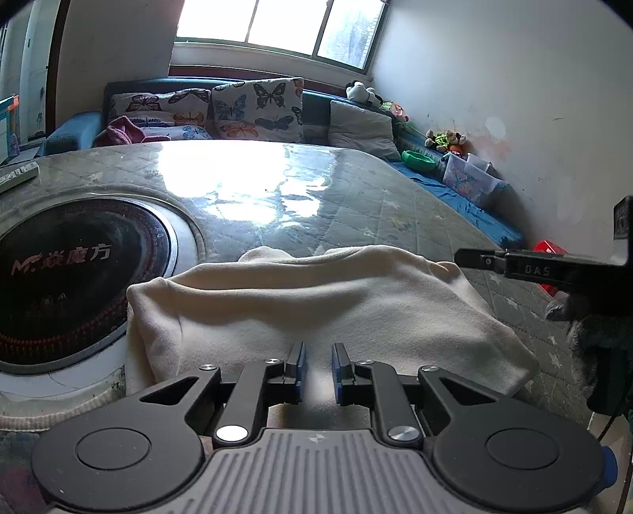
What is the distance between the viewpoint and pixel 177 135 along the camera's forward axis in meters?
1.262

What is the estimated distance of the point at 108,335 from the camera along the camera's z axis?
156mm

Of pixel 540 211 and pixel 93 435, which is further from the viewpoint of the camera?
pixel 540 211

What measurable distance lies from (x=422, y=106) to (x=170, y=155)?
257.3 cm

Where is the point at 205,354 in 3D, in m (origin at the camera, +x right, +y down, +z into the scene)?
(-0.059, 0.039, 0.143)

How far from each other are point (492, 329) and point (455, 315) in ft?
0.109

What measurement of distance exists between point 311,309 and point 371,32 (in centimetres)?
351.0

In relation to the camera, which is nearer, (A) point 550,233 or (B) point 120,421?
(B) point 120,421

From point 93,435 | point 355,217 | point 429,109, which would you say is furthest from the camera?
point 429,109

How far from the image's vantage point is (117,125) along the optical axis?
104.7 centimetres

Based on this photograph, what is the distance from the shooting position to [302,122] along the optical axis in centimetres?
186.8

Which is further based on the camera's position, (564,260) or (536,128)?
(536,128)

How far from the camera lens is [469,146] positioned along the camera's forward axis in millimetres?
1954

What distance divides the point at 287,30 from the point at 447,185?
6.765ft

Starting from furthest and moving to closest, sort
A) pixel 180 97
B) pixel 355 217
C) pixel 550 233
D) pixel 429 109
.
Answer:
pixel 429 109 → pixel 550 233 → pixel 180 97 → pixel 355 217

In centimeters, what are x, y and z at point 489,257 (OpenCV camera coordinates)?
(13.1, -1.8, 19.7)

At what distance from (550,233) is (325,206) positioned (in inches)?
78.06

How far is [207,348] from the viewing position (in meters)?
0.146

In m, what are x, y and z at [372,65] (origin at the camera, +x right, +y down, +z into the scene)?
(0.592, -2.355, 2.554)

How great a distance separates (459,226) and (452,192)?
161.0cm

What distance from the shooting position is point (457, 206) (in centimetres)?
160.9

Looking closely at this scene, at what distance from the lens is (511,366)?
17.9 cm

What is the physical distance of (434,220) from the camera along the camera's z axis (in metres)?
0.445
